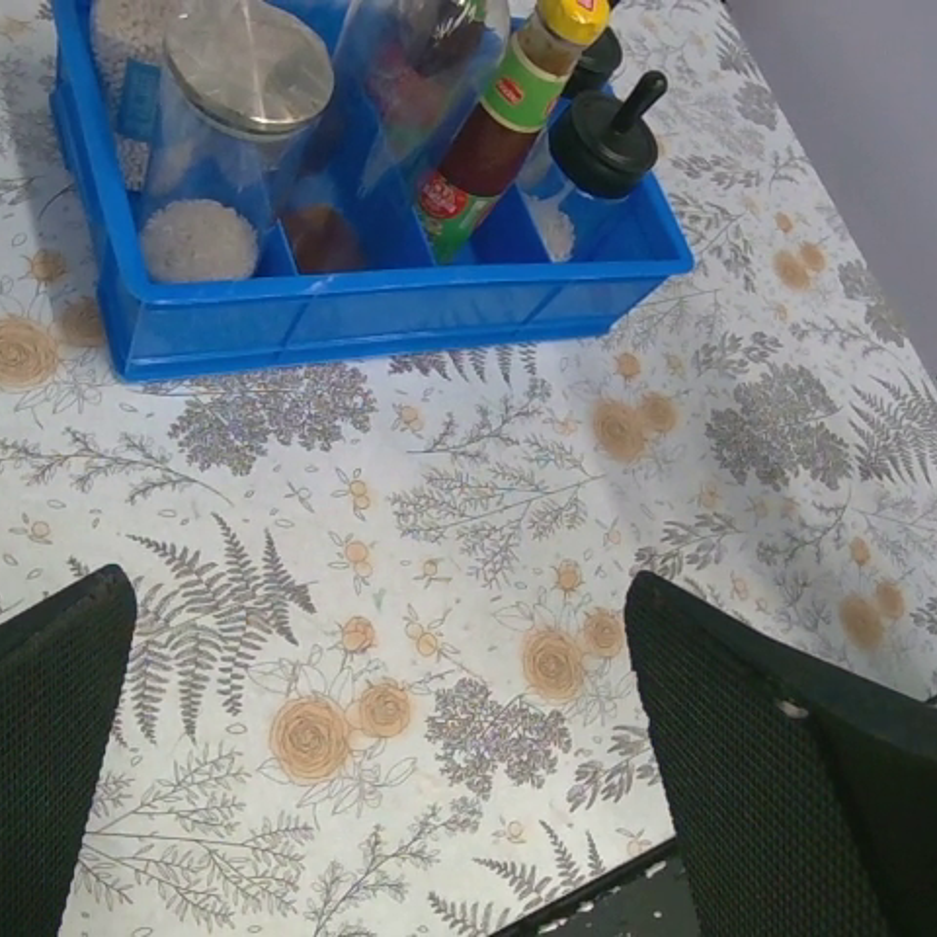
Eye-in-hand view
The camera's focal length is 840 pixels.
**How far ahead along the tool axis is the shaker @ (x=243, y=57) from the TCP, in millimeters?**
The shaker @ (x=243, y=57) is 257 mm ahead.

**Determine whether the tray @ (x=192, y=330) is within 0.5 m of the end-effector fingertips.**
Yes

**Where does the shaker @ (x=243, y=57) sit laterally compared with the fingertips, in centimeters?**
Approximately 5.8 cm to the left.

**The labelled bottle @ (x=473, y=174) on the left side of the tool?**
No

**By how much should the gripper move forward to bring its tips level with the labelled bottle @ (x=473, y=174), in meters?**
It's 0.331 m.

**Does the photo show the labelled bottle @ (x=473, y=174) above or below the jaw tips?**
The labelled bottle @ (x=473, y=174) appears above the jaw tips in the photo.

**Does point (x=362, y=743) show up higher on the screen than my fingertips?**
No.

